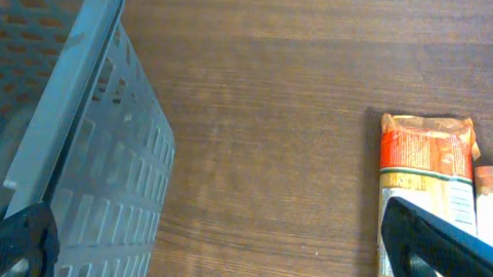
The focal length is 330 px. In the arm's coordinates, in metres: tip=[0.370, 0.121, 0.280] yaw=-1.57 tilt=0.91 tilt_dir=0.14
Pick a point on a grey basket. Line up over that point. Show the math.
Grey basket: pixel (21, 101)
Going straight down, the gripper lands at: (266, 246)
Offset right in the picture: about -0.313 m
Offset up in the picture: about 0.172 m
Picture right, in the arm's axes = (cos(yaw), sin(yaw)) = (cos(-1.57), sin(-1.57)) = (0.001, -1.000)
Picture up, in the arm's axes = (-sin(yaw), cos(yaw)) = (1.000, 0.001)
Move = offset right * picture right + offset up * picture up = -0.313 * (0.001, -1.000) + 0.172 * (1.000, 0.001) = (0.172, 0.313) m
New position = tip + move = (0.370, 0.121) + (0.172, 0.313) = (0.542, 0.434) m
Distance to move = sqrt(0.172^2 + 0.313^2) = 0.357 m
Lined up before moving (within 0.02 m)? 0.357 >= 0.02, so no
